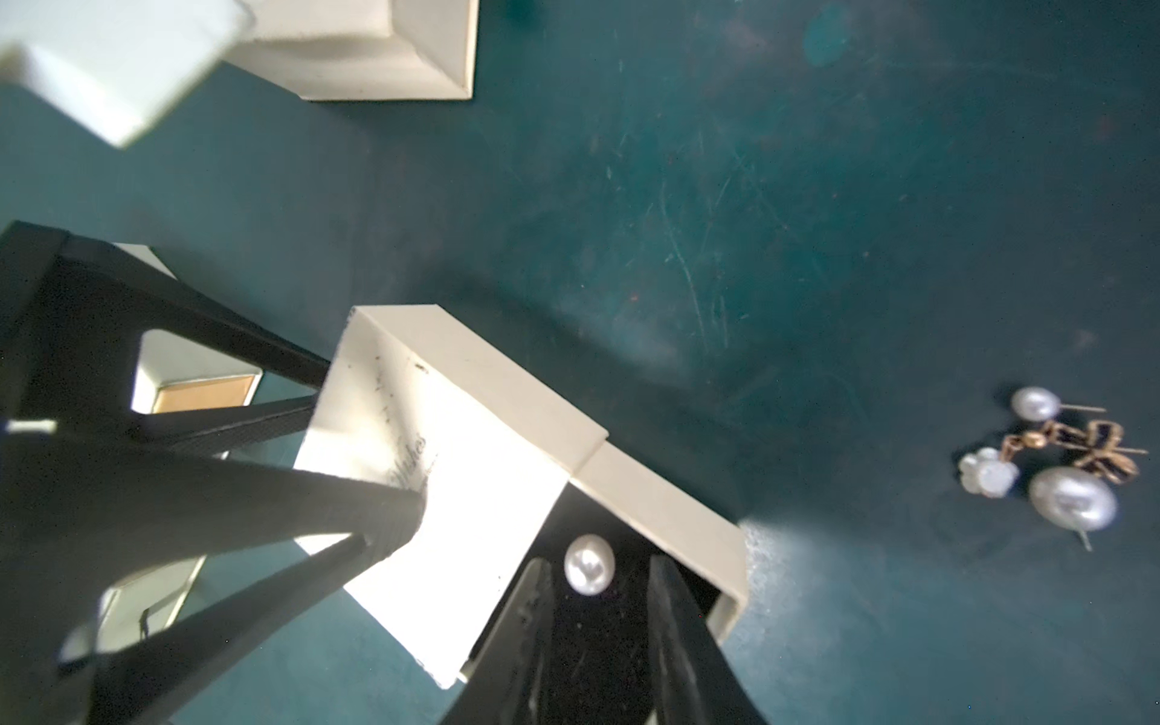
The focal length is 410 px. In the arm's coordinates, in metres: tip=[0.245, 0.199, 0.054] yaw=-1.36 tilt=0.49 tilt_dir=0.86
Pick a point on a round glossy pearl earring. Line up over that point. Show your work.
Round glossy pearl earring: pixel (589, 562)
Going straight down, the gripper lands at: (594, 570)
Error right in the picture ≈ -0.001 m
Error up in the picture ≈ 0.001 m
Picture right, in the arm's axes = (cos(yaw), sin(yaw)) = (cos(-1.36), sin(-1.36)) = (0.209, -0.978)
Picture up, in the arm's axes = (-sin(yaw), cos(yaw)) = (0.978, 0.209)
Move = error right × picture right + error up × picture up = -0.001 × (0.209, -0.978) + 0.001 × (0.978, 0.209) = (0.001, 0.001) m
New position = tip + move = (0.245, 0.199) + (0.001, 0.001) = (0.246, 0.200) m
Distance to move = √(0.001² + 0.001²) = 0.001 m
Lined up to begin with (within 0.02 m)? 0.001 < 0.02, so yes
